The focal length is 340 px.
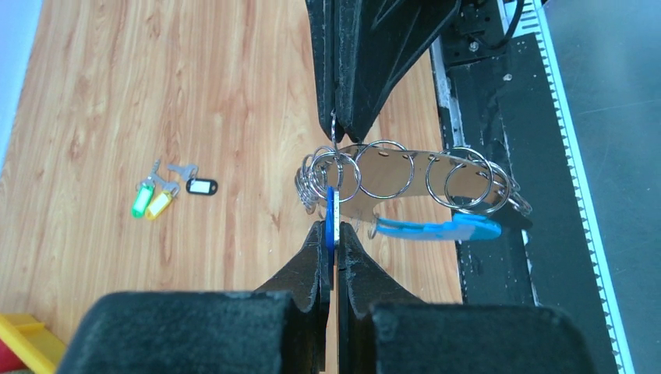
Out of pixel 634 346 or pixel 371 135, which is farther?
pixel 371 135

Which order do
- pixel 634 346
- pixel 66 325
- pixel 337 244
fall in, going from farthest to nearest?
pixel 66 325
pixel 634 346
pixel 337 244

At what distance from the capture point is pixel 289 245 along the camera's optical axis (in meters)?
0.398

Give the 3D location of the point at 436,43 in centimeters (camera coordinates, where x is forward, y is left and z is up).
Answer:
(41.5, -12.3, 18.2)

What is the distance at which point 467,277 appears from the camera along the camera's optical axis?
342 mm

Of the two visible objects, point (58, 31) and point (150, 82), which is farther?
point (58, 31)

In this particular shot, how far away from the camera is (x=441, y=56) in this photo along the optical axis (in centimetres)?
41.0

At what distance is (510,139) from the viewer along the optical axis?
0.362 m

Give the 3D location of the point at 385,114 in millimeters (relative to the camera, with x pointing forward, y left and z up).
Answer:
(410, -59, 92)

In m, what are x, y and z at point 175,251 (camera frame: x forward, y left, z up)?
(0.436, 0.209, -0.079)

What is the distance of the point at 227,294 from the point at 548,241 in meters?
0.368

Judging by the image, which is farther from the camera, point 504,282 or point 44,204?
point 44,204

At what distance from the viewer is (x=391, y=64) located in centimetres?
13.0

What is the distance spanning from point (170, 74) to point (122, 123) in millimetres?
106

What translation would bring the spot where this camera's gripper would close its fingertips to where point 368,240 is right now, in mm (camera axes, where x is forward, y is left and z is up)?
(227, -37, -39)

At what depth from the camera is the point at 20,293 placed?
1.582ft

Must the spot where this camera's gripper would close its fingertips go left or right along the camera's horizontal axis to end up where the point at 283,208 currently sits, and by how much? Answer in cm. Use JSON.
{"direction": "left", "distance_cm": 6.4}

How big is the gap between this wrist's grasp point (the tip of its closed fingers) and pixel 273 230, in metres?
0.271

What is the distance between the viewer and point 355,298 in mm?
72

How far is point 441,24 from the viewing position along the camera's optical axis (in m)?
0.139

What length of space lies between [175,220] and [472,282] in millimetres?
372

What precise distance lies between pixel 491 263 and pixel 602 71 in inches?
9.43

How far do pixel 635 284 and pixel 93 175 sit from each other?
2.226 feet

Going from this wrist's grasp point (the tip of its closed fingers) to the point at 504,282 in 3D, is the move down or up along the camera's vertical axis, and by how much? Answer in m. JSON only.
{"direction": "down", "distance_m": 0.074}

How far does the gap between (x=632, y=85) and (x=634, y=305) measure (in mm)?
220

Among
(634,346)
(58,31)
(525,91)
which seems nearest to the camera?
(634,346)

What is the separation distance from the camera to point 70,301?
0.456 metres
